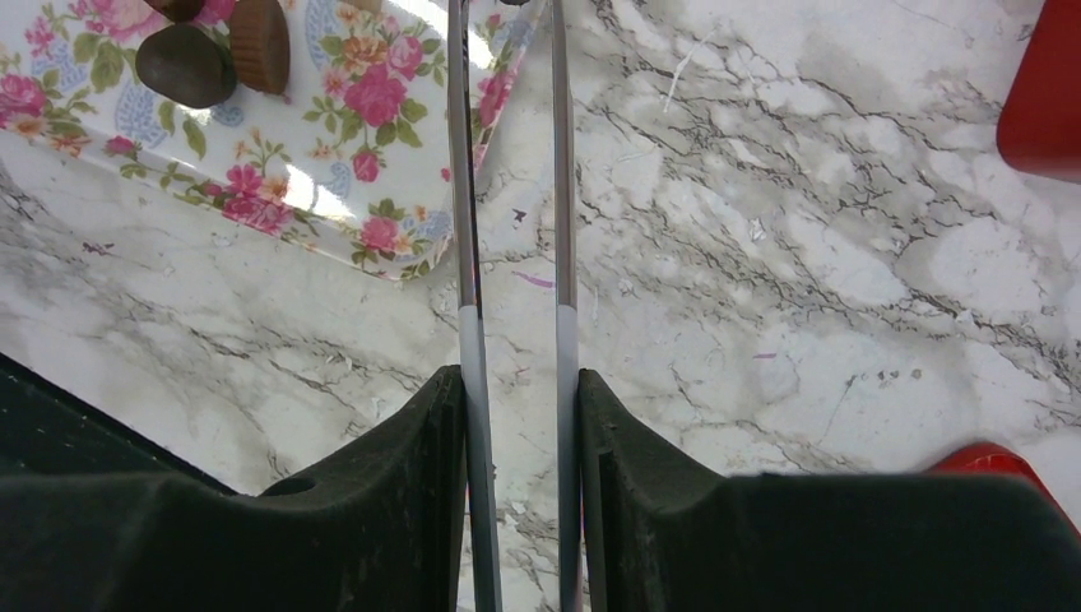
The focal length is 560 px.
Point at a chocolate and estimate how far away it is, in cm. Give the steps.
Pixel: (268, 45)
Edges: (231, 47), (288, 47)
Size in pixels = 288 - 231 = 57 px
Physical size ≈ 2.2 cm
Distance from the camera = focal length · physical size / size in pixels = 560 · 2.2 / 57 = 21.6 cm
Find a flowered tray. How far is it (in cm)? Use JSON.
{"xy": [316, 162], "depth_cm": 24.9}
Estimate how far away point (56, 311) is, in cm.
26.6
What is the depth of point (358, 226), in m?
0.258
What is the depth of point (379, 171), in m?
0.251
